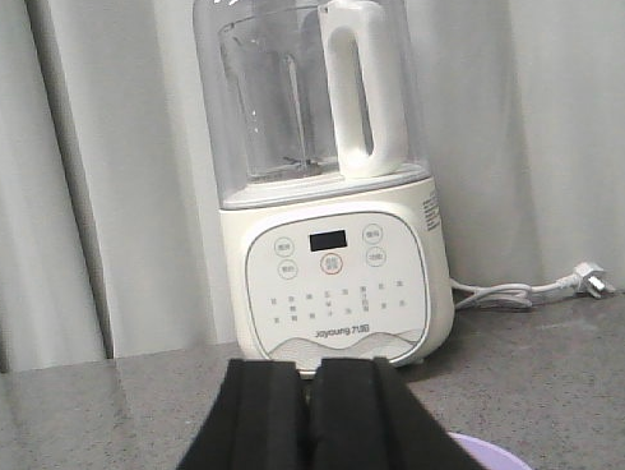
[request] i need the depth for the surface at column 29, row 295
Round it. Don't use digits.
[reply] Seventy-five centimetres
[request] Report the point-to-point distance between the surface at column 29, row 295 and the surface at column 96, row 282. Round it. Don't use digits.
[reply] Eight centimetres
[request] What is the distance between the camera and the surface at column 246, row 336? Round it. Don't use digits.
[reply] Fifty-six centimetres
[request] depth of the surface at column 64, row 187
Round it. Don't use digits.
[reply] Seventy-two centimetres
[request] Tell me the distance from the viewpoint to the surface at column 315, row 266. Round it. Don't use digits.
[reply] Fifty-one centimetres
